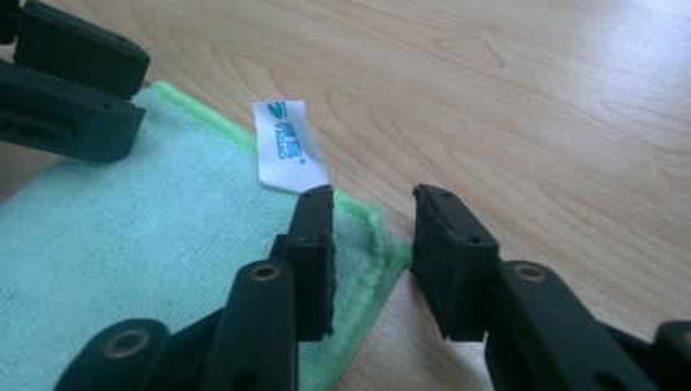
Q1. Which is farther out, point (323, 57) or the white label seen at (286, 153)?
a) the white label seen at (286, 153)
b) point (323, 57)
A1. b)

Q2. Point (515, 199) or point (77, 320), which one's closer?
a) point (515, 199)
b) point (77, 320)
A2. b)

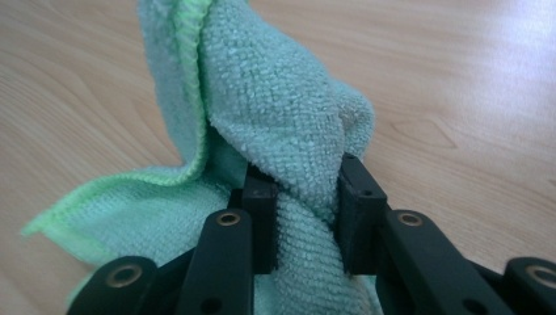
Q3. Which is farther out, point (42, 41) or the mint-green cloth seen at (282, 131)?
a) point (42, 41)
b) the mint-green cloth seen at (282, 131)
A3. a)

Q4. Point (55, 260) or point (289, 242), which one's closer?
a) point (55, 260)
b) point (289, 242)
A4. b)

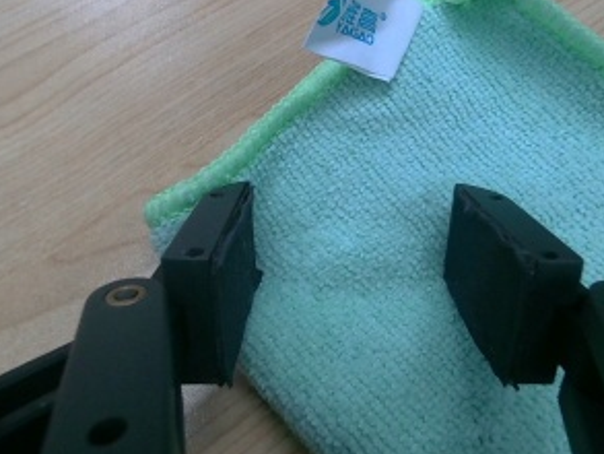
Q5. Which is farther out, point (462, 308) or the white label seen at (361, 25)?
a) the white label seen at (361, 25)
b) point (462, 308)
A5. a)

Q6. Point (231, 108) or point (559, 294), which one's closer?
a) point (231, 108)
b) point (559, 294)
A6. b)

